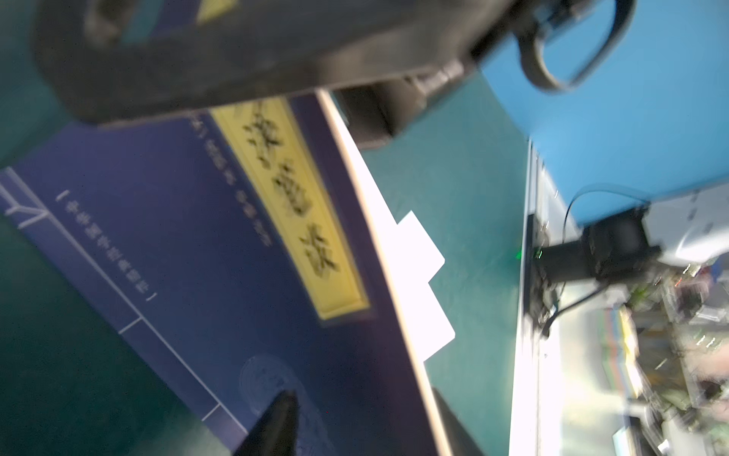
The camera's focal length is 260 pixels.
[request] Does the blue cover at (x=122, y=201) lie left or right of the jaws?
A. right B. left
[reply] B
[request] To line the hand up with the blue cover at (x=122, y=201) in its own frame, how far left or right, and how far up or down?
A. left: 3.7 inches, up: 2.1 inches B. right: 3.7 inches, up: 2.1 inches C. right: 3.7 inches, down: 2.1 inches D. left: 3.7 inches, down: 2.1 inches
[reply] A
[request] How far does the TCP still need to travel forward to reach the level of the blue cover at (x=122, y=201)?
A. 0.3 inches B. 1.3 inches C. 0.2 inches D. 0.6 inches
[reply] B
